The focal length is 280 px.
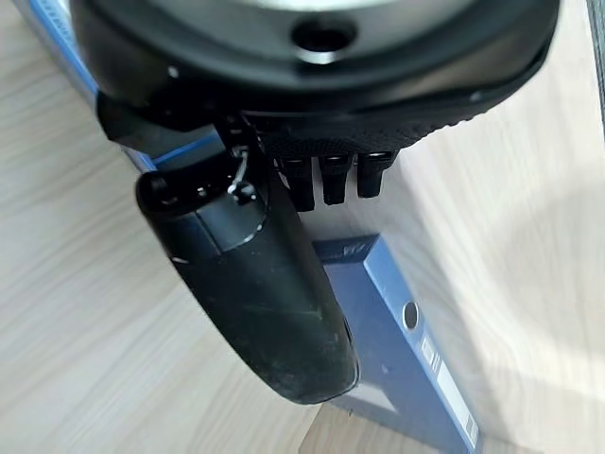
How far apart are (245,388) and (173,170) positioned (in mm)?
307

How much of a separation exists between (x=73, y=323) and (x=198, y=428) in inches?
6.06

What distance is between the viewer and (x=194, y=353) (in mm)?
261

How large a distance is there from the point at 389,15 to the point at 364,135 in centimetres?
2.6

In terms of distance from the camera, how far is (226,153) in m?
0.060

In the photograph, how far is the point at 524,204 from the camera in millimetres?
132

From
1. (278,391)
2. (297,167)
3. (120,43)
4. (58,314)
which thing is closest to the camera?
(120,43)

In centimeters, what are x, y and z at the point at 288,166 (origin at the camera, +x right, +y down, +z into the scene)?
(-0.6, -2.9, 12.1)

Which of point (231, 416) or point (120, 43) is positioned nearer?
point (120, 43)

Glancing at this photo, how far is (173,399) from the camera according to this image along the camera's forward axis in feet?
0.815

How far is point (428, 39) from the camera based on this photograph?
0.154ft

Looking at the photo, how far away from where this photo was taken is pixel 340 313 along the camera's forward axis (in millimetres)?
92

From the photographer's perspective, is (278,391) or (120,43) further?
(278,391)

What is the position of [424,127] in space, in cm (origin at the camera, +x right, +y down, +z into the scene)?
(2.8, -2.4, 6.5)

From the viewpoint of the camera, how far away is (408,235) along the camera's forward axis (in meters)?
0.173

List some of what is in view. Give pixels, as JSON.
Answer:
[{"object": "blue folder", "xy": [397, 340]}]

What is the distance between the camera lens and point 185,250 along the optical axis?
6.1cm

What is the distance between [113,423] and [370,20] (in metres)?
0.287
